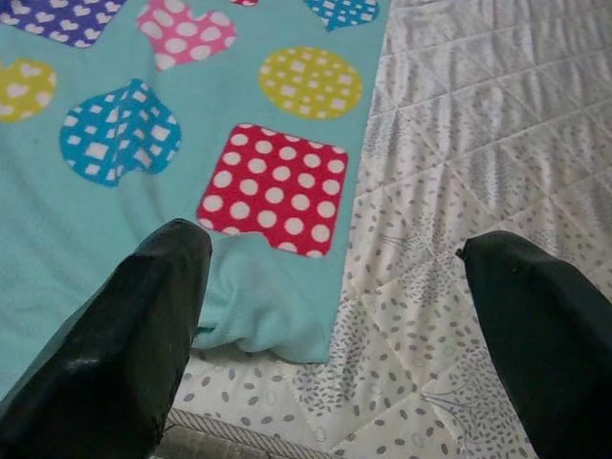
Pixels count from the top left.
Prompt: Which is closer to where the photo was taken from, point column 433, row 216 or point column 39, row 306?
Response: Going with point column 39, row 306.

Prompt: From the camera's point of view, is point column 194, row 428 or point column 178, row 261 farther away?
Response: It would be point column 194, row 428.

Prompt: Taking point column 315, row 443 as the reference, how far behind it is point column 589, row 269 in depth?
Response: Point column 589, row 269 is 14.3 cm farther back.

